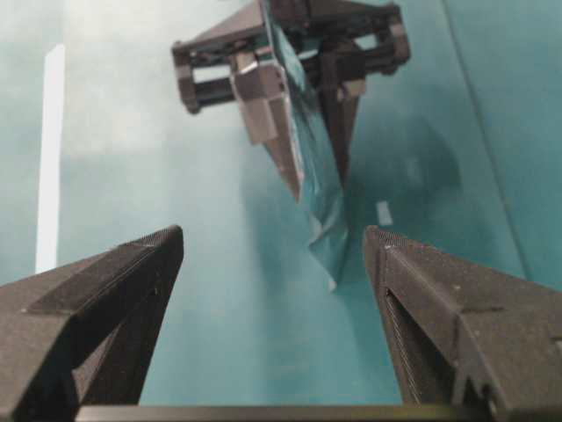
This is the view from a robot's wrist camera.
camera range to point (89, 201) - 45.2 cm
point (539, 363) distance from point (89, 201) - 41.9 cm
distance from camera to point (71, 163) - 46.7 cm
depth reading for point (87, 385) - 11.5 cm
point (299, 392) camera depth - 38.0 cm
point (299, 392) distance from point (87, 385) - 28.3 cm
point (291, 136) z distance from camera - 36.1 cm
